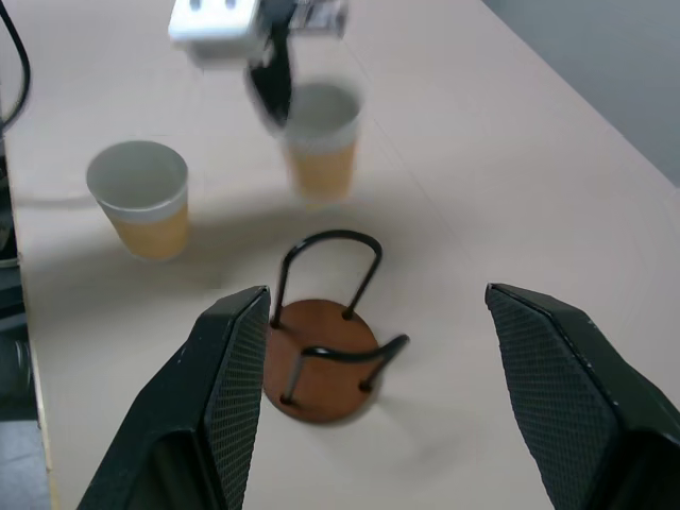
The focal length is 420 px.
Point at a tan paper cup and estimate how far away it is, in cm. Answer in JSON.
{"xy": [145, 227], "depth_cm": 31.8}
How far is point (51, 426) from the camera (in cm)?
30.5
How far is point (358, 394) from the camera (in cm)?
32.6
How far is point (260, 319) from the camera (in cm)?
9.3
